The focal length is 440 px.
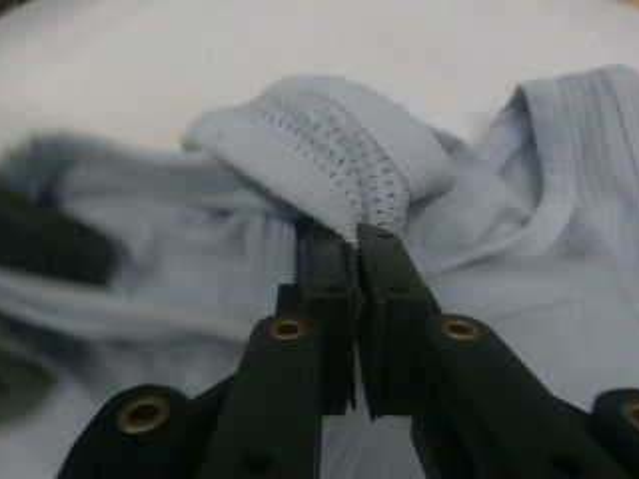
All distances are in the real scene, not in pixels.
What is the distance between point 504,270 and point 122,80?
23.4cm

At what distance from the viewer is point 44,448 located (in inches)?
5.85

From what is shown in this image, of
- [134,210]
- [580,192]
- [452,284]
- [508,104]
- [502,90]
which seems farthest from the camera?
[502,90]

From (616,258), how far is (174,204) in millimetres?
175

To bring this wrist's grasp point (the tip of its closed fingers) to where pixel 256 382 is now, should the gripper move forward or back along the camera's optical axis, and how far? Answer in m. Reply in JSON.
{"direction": "back", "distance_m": 0.055}

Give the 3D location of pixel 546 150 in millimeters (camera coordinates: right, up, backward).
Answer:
(106, 42, -207)

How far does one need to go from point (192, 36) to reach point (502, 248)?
0.760ft

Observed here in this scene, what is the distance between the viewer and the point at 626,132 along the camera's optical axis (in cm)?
19.4

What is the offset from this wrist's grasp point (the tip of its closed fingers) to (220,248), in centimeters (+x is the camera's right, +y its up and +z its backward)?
(-3.6, 0.4, -2.4)

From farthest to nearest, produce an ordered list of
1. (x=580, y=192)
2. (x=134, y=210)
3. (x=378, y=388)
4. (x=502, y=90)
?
(x=502, y=90), (x=580, y=192), (x=134, y=210), (x=378, y=388)

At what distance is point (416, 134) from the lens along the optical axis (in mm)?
144

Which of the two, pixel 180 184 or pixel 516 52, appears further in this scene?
pixel 516 52

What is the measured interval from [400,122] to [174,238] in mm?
82

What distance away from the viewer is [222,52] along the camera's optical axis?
274 millimetres

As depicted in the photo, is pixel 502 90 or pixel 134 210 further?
pixel 502 90

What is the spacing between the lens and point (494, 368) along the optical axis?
0.062 meters

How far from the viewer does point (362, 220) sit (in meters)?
0.129

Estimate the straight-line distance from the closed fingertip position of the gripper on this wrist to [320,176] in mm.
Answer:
27

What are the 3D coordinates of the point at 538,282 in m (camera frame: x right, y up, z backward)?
(0.085, -0.017, -0.171)

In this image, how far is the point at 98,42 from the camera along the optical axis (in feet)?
0.899

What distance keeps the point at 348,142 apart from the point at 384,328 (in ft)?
0.229

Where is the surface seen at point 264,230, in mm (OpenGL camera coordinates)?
(-17, 3, -132)

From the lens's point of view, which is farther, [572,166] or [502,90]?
[502,90]

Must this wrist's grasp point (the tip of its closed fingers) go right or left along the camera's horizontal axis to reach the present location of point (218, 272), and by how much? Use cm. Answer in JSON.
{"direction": "left", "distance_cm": 3.6}

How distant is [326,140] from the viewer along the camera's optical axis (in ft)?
0.420

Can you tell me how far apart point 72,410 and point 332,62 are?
0.232 m

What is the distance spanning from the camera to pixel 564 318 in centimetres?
15.9
